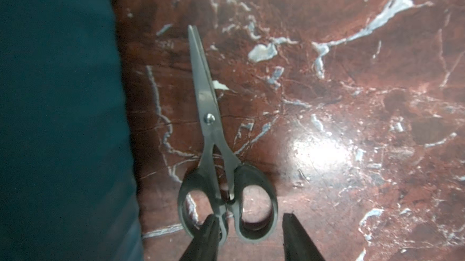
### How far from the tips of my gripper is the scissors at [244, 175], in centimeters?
I estimate 2.2 cm.

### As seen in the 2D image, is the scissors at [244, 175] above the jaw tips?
Yes.

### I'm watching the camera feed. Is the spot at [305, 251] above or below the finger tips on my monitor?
In the photo, the spot at [305, 251] is below the finger tips.

